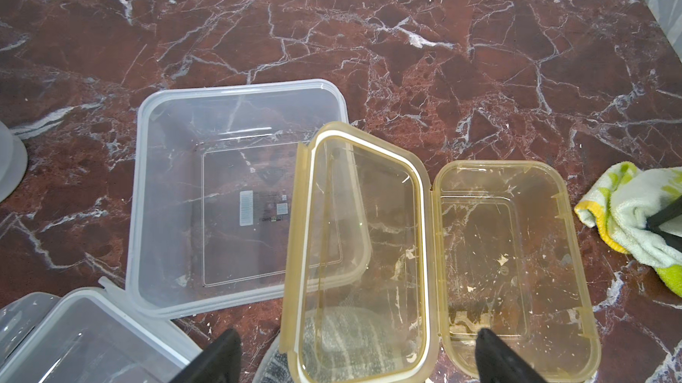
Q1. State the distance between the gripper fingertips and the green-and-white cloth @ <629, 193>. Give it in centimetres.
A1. approx 35.8 centimetres

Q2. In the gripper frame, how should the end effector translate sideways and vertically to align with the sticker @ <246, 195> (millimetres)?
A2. In gripper coordinates, pointing the fingers straight at the sticker @ <246, 195> calls for a shift of 121 millimetres to the left and 31 millimetres down.

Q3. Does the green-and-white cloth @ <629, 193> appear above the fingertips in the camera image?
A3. Yes.

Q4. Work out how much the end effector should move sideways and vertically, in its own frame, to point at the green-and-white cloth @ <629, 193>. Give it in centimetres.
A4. Move the gripper 30.0 centimetres to the right and 3.5 centimetres down.

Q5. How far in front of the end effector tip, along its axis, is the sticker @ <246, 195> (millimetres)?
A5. It's 182 millimetres.

